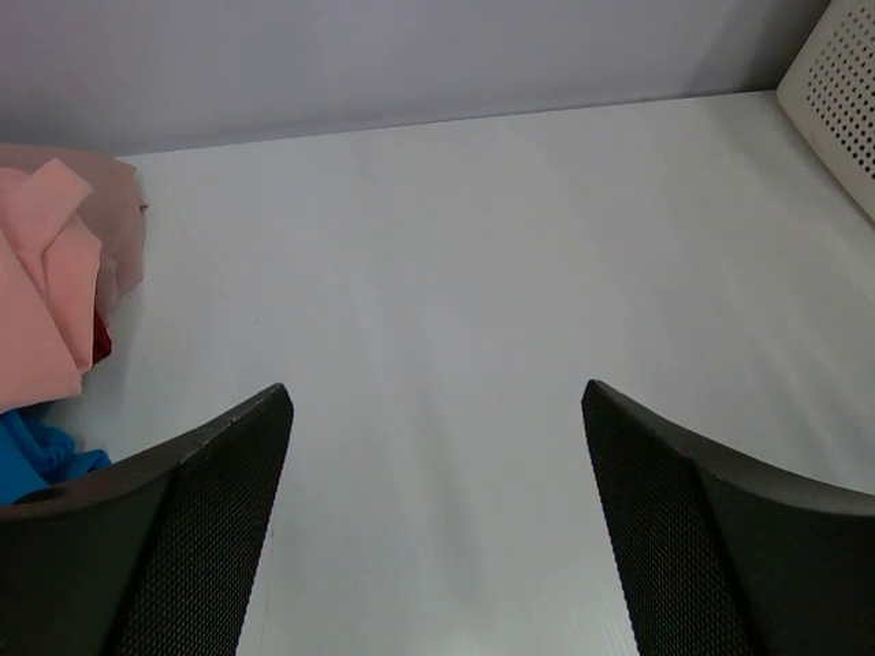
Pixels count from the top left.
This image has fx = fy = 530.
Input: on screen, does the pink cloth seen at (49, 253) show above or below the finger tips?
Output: Above.
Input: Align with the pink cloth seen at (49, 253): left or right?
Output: Left.
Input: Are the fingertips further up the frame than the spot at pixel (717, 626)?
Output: Yes.
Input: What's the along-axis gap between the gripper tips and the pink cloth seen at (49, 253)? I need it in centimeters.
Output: About 17.5 cm.
